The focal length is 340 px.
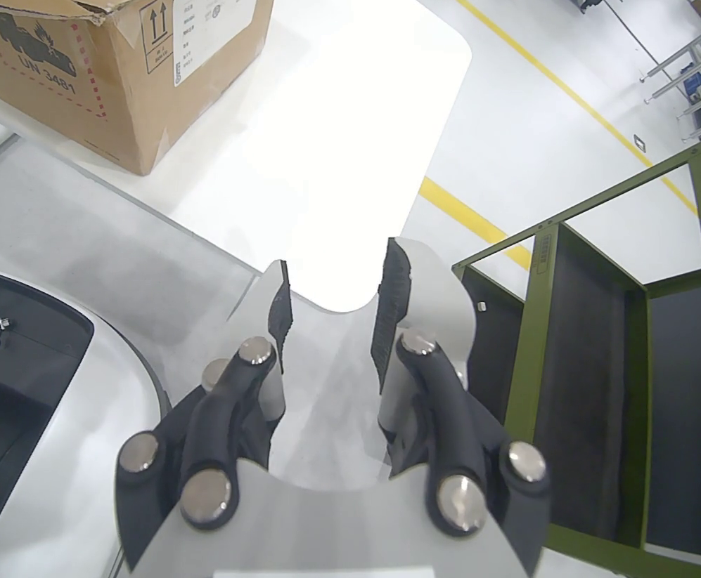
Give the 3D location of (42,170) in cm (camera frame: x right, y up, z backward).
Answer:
(-80.3, 30.6, -79.7)

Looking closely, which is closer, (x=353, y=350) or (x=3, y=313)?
(x=3, y=313)

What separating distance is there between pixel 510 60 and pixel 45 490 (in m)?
2.463

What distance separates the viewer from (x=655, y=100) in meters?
2.534

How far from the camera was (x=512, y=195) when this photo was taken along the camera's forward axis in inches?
58.88

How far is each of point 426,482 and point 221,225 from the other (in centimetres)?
31.3

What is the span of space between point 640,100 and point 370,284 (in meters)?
3.310

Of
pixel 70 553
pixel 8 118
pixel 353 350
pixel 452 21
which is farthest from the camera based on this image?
pixel 452 21

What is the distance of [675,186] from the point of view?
2231mm

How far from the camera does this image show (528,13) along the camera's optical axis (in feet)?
6.770

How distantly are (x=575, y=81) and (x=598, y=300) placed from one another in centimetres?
200.5

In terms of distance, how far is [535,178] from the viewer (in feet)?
5.236

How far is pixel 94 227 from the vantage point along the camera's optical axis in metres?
0.818

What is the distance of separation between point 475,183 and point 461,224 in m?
0.237

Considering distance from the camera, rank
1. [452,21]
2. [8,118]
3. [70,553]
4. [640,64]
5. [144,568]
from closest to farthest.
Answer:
[144,568], [8,118], [70,553], [452,21], [640,64]

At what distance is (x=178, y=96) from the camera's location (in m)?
0.277

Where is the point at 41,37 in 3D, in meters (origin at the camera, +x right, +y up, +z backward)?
(-0.199, 0.161, -0.185)

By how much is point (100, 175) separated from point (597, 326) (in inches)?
38.23

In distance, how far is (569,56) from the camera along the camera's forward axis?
211.7 centimetres

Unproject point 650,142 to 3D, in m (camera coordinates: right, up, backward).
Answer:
(2.110, 1.023, -2.252)

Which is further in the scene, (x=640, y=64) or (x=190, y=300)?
(x=640, y=64)

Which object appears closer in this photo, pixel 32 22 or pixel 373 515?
pixel 373 515

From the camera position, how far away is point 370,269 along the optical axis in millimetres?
373
